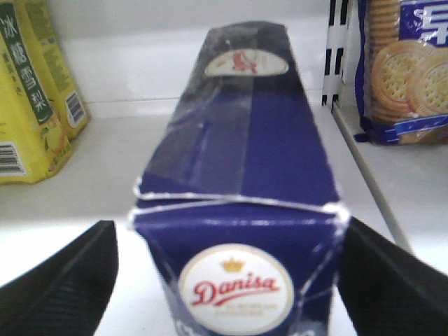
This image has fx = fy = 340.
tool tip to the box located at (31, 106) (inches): 9.1
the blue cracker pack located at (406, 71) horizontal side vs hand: right
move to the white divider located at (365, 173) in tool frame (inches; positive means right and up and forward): +4.4, -1.5, +5.7
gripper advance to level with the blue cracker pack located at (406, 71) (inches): 6.3
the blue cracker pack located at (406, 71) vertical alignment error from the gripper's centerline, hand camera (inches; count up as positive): +1.5
